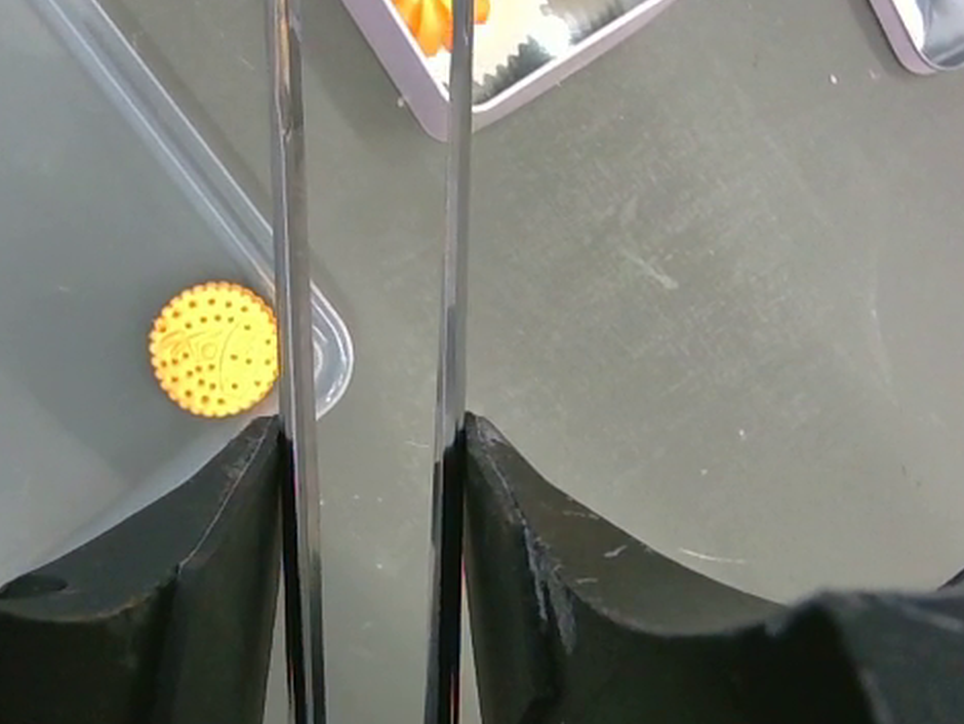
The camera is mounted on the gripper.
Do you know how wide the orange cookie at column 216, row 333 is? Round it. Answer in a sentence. I'd estimate 5 cm.
